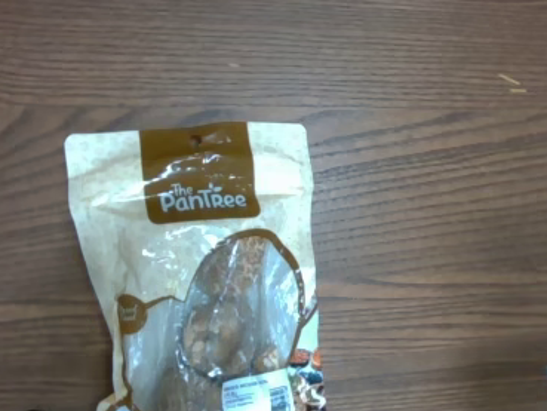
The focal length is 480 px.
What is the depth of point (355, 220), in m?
0.35
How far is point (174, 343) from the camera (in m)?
0.30
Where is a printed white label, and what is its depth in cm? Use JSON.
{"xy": [258, 395], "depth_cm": 31.3}
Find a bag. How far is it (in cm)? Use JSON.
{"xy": [191, 195], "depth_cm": 29.5}
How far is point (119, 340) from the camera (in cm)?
29.2
